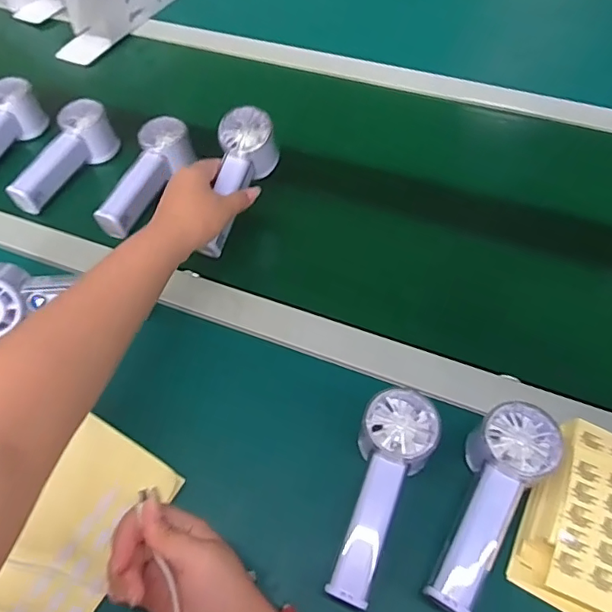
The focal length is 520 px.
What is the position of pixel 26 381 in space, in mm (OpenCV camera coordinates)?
(-172, 46, 313)

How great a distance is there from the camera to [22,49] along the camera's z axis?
998 millimetres

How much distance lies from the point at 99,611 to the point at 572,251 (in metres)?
0.834

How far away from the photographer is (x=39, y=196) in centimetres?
58.9

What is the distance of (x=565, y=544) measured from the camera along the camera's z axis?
0.369 meters

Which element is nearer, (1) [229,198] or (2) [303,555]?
(2) [303,555]

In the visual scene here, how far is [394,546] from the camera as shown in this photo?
40.2 centimetres

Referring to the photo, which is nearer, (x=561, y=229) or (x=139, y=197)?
(x=139, y=197)

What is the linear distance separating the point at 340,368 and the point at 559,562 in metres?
0.238

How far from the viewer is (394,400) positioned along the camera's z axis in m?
0.401

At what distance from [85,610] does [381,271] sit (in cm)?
88.3

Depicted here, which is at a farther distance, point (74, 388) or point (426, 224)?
point (426, 224)

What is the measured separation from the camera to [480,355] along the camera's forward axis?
39.06 inches

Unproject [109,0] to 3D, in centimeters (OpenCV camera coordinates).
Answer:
(-29.6, -46.1, 76.7)

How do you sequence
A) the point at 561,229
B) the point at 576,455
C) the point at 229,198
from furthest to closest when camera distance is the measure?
the point at 561,229
the point at 229,198
the point at 576,455

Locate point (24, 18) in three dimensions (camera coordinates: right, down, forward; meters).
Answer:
(-0.475, -0.484, 0.851)

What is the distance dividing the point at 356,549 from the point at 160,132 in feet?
1.583

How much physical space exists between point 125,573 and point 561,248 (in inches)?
32.75

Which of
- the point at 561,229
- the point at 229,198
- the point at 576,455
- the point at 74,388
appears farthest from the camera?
the point at 561,229

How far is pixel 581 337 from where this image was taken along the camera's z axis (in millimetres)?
836

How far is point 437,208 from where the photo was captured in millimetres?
1070

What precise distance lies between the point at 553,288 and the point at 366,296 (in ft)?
1.260

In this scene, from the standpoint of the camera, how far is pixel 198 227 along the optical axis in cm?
44.9
